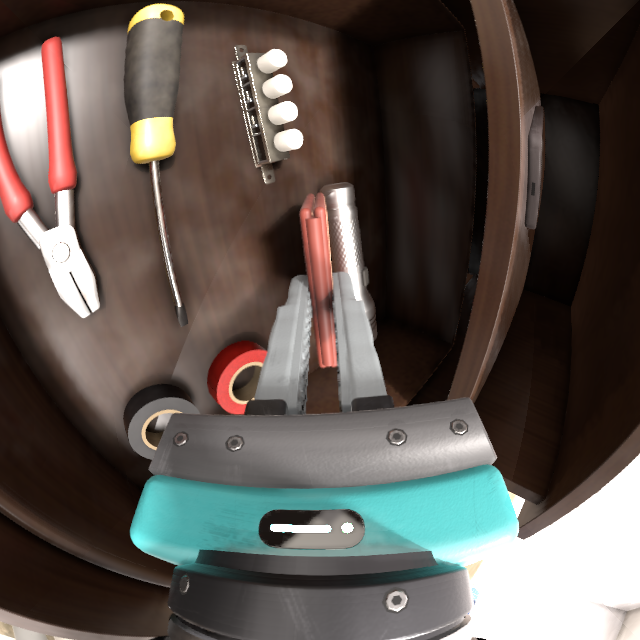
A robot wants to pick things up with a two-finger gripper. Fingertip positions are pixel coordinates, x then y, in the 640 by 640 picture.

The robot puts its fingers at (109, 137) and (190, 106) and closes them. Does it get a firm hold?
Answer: Yes

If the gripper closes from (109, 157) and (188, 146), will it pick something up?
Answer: Yes

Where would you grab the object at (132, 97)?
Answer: [[102, 158], [194, 84]]

